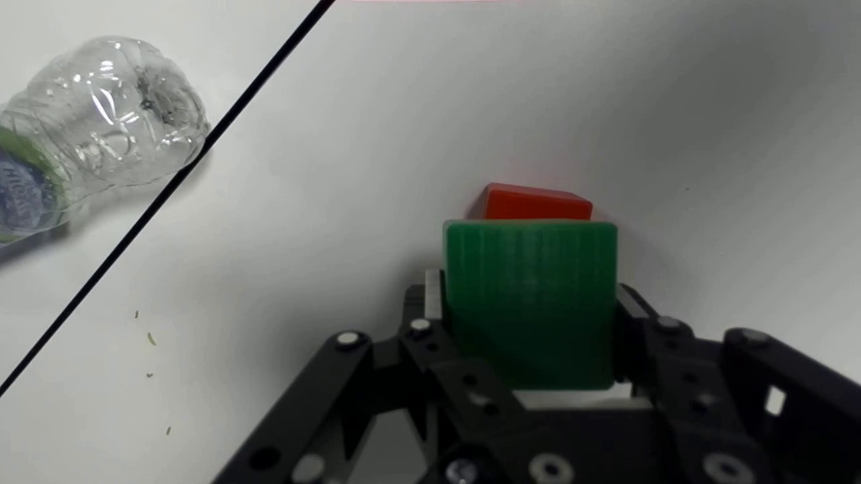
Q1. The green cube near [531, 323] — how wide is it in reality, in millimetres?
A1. Just about 51 mm.

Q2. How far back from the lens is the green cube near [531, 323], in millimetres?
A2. Estimated at 140 mm.

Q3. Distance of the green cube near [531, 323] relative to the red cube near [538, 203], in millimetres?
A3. roughly 96 mm

